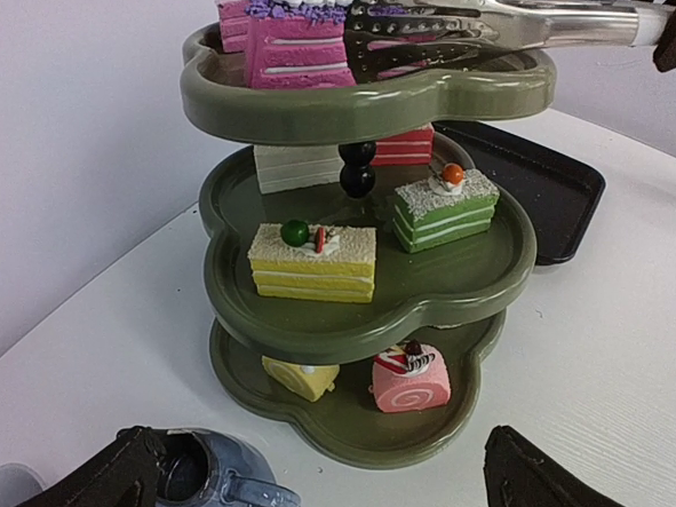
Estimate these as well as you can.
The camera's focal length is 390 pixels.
| the blue jug at 204,483 lateral offset from jaws | Left: 2.8 inches. |
| the blue jug at 204,483 forward separation from the fingertips along the gripper's pointing direction | 2.3 inches. |
